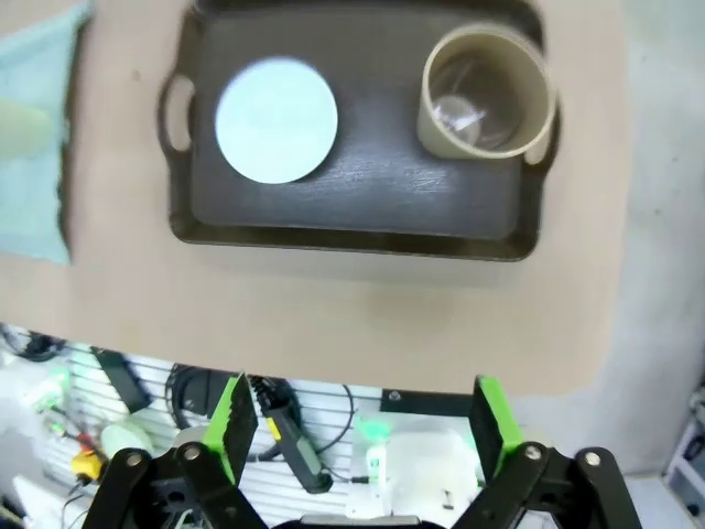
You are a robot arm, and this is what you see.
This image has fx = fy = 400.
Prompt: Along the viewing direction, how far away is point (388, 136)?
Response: approximately 15.1 in

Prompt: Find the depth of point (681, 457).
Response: approximately 43.7 in

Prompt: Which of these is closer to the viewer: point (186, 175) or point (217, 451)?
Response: point (217, 451)

